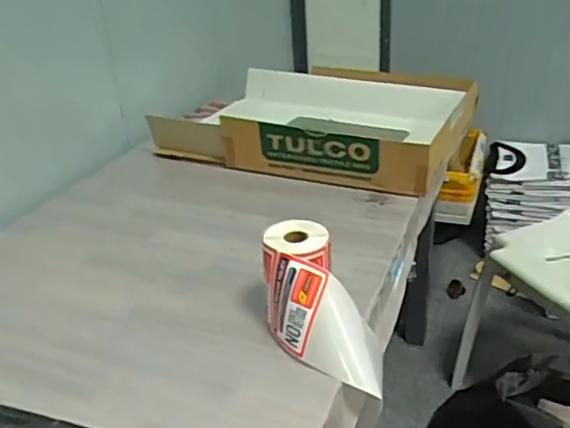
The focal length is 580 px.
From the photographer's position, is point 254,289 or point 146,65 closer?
point 254,289

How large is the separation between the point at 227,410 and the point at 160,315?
18.5cm

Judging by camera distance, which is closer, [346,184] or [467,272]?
[346,184]

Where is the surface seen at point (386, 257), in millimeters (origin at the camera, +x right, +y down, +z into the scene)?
(139, 59, 784)

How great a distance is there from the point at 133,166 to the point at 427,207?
548 mm

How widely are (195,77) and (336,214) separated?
2.339 ft

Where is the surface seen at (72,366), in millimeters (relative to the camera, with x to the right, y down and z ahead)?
(-232, 166, 639)

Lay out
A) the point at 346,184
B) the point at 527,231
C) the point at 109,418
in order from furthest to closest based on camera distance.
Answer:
the point at 527,231
the point at 346,184
the point at 109,418

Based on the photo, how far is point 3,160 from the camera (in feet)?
3.608

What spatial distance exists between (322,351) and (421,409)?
2.889ft

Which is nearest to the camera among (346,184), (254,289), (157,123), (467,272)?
(254,289)

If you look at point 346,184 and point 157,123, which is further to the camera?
point 157,123

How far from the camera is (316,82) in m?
1.288

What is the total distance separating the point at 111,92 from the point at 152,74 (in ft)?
1.256

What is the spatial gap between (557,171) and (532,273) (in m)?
0.635

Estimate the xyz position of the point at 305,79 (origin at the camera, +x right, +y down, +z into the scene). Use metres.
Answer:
(0.046, -0.299, 1.282)

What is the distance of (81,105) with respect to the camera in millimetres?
1085

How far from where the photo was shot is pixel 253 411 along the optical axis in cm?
56.4

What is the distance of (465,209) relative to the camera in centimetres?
135.5

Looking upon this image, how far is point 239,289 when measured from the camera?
0.723 meters

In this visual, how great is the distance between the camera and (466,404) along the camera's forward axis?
909 millimetres

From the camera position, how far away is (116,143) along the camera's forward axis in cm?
114.8

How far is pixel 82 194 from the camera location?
103.1 cm
